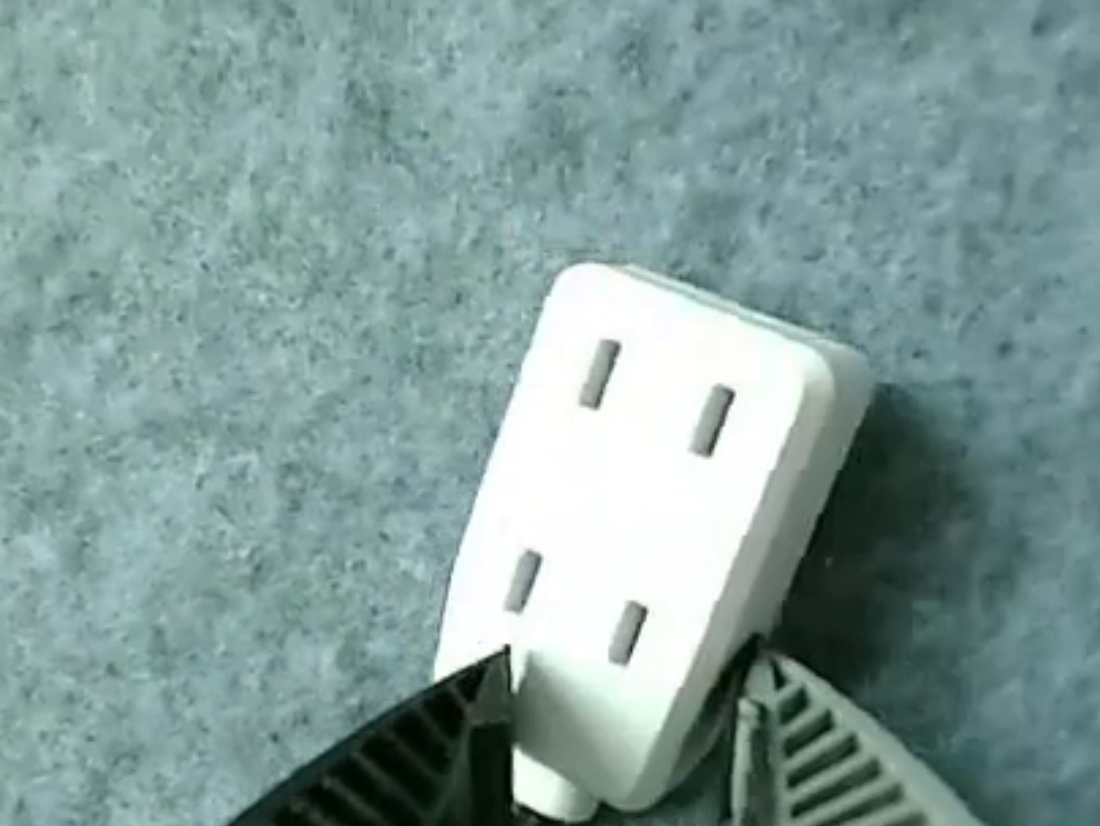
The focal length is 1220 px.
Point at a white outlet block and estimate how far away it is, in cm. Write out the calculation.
Pixel: (661, 501)
Opposite edges: (532, 808), (725, 303)
Size in the image = sqrt((725 - 532)**2 + (808 - 303)**2) = 541 px
Actual size ~ 5.7 cm
Distance = focal length * actual size / size in the image = 1220 * 5.7 / 541 = 12.9 cm
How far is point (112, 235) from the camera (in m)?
0.153
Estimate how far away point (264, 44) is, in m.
0.146
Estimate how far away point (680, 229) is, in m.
0.134
